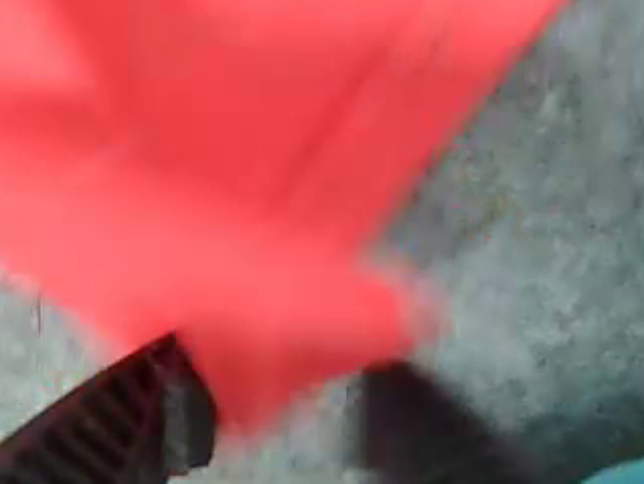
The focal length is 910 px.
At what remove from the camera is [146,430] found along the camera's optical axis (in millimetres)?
110

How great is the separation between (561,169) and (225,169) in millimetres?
66

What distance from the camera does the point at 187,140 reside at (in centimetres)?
16.0

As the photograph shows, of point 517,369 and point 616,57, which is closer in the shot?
point 616,57

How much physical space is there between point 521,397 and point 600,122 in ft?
0.207

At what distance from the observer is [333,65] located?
0.514ft

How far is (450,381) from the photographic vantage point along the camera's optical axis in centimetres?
20.0

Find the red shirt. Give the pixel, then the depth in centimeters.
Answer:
[118, 27], 15.2 centimeters

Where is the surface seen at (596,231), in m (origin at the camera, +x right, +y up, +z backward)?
(0.055, 0.002, -0.185)

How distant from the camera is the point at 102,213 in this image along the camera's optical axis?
0.519ft

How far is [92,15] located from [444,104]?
0.204 feet

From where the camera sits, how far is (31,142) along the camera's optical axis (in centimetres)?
15.5

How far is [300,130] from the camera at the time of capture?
0.524 ft

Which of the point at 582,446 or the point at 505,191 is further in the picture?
the point at 582,446

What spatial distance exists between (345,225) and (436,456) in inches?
2.57

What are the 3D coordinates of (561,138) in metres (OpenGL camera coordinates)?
(0.046, 0.020, -0.177)

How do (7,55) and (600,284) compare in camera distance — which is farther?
(600,284)

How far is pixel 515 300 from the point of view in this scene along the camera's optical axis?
192 millimetres
